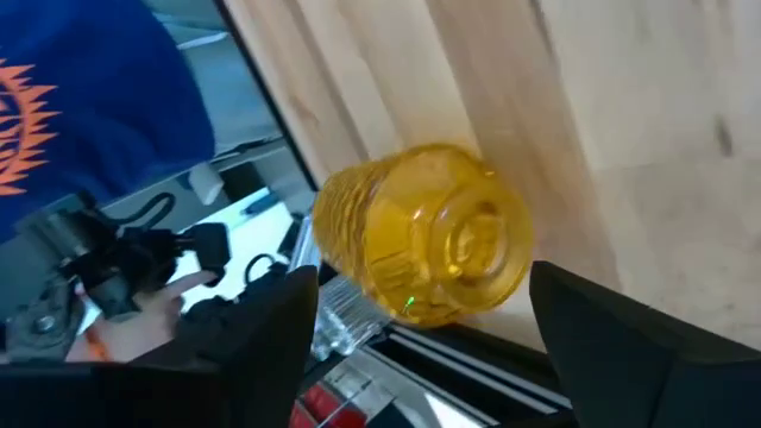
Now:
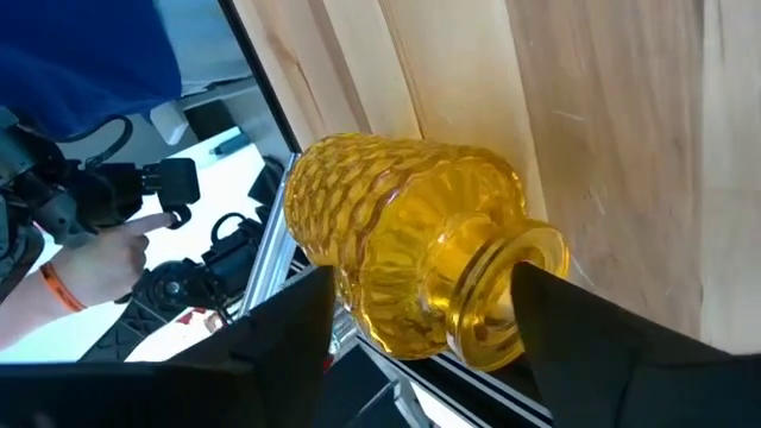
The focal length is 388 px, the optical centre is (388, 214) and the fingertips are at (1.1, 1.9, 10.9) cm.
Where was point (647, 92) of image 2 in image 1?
[539, 106]
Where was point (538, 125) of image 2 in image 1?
[484, 143]
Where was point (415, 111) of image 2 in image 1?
[402, 145]
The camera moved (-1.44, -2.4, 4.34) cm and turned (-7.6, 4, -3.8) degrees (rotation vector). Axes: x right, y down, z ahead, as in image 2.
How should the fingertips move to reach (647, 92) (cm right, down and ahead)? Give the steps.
In image 1: (539, 106)
Lens distortion: small
Corrected for the turn = (539, 106) rotated by (7.6, -4, 3.8) degrees = (523, 61)
Disparity in x = 523 - 647 = -124 px
Pixels from centre = 523 - 388 = 135 px
Depth = (focal length · move right - pixels from centre · move ahead) / disparity = (388 · (-1.44) - 135 · 4.34) / (-124) = (-558.72 - 585.9) / (-124) = -1144.62 / (-124) = 9.2 cm
Right of the camera = (x - centre x) · depth / focal length = (647 - 388) · 9.2 / 388 = 6.1 cm
Down from the camera = (y - centre y) · depth / focal length = (92 - 214) · 9.2 / 388 = -2.9 cm
Offset = (right, down, depth) - fingertips = (6.1, -2.9, 9.2) - (1.1, 1.9, 10.9) = (5.0, -4.8, -1.7) cm
Would closing now pinch that exact spot? no
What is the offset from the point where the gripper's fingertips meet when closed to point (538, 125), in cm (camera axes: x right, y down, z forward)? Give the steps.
In image 1: (484, 143)
Lens distortion: small
Corrected for the turn = (484, 143) rotated by (7.6, -4, 3.8) degrees = (465, 96)
Disparity in x = 465 - 538 = -73 px
Pixels from centre = 465 - 388 = 77 px
Depth = (focal length · move right - pixels from centre · move ahead) / disparity = (388 · (-1.44) - 77 · 4.34) / (-73) = (-558.72 - 334.18) / (-73) = -892.9 / (-73) = 12.2 cm
Right of the camera = (x - centre x) · depth / focal length = (538 - 388) · 12.2 / 388 = 4.7 cm
Down from the camera = (y - centre y) · depth / focal length = (125 - 214) · 12.2 / 388 = -2.8 cm
Offset = (right, down, depth) - fingertips = (4.7, -2.8, 12.2) - (1.1, 1.9, 10.9) = (3.6, -4.7, 1.3) cm
Would closing now pinch that exact spot? no
